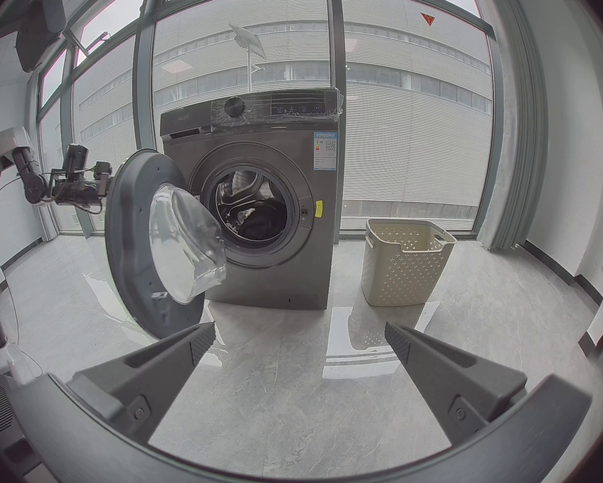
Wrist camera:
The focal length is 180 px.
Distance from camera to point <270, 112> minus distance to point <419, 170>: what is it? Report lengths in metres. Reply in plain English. Around -0.753 m, I think.
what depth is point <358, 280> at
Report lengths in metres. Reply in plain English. Depth: 0.980 m.
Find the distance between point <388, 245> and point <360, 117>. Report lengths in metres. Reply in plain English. About 0.907 m, straight-line.
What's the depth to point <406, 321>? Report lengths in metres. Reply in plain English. Its depth is about 0.718 m.
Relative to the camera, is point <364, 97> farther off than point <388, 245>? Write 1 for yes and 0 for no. 1
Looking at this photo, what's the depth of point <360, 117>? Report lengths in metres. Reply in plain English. Roughly 1.011 m.
